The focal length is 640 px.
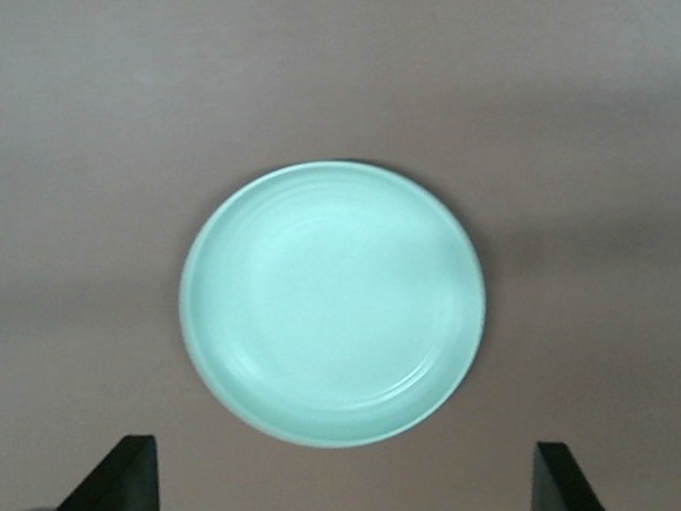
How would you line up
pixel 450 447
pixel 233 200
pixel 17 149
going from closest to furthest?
pixel 233 200
pixel 17 149
pixel 450 447

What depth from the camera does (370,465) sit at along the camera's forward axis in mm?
488

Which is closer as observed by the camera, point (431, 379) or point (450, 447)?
point (431, 379)

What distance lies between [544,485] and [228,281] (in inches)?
13.25

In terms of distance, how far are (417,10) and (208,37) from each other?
0.447ft

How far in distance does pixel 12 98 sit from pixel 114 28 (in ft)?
0.273

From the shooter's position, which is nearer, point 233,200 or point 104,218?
point 233,200

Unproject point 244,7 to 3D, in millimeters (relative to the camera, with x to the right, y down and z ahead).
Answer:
(-61, -159, 408)

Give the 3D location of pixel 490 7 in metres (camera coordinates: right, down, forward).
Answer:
(0.097, -0.160, 0.400)

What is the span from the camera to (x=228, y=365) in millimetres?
457

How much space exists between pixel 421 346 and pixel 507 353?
2.52 inches

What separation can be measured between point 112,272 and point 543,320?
30.6 centimetres

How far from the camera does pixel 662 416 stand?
1.530ft

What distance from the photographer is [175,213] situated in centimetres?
44.5

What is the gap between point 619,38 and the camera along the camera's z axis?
40.1 centimetres

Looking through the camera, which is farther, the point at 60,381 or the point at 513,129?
the point at 60,381

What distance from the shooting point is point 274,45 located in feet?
1.356

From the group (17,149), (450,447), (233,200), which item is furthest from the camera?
(450,447)

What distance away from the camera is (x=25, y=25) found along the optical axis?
41.8cm

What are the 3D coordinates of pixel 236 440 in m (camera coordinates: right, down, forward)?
(-0.077, 0.138, 0.488)

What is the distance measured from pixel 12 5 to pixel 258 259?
22.5cm

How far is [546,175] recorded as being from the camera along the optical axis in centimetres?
42.5

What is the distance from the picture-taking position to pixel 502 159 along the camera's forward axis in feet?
1.392
